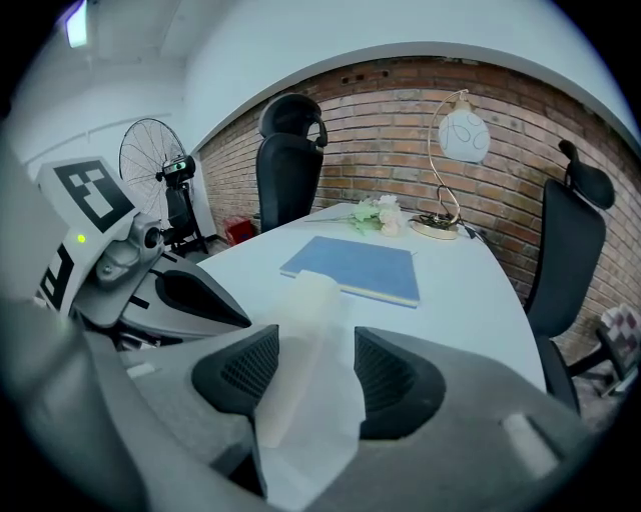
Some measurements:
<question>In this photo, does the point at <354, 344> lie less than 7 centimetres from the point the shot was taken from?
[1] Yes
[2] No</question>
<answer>2</answer>
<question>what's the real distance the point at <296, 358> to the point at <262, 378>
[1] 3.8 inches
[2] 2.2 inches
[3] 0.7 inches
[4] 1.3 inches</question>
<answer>2</answer>
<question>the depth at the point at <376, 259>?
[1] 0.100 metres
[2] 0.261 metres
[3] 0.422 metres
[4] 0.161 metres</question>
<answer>2</answer>
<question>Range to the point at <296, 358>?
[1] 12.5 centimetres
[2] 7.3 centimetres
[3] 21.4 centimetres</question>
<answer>1</answer>
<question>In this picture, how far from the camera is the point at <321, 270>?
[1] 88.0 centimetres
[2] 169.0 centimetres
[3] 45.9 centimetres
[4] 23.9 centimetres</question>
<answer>4</answer>
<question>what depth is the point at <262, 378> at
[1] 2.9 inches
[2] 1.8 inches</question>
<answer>1</answer>
